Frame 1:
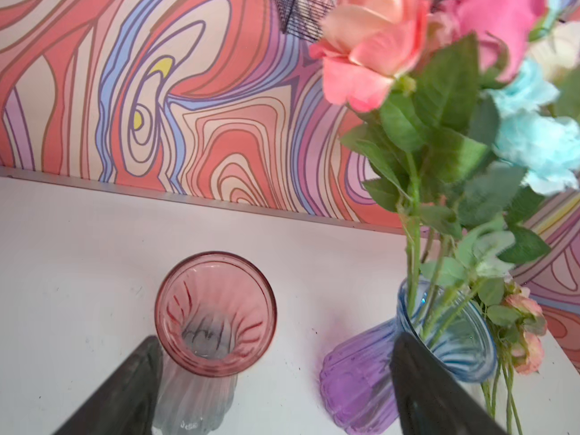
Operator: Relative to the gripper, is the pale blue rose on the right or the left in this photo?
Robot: Right
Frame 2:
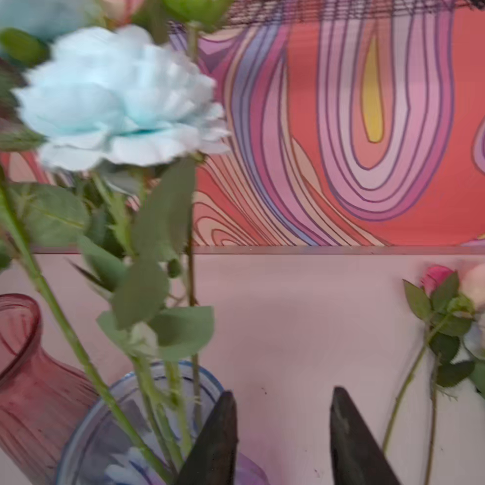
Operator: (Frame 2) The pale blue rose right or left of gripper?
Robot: Left
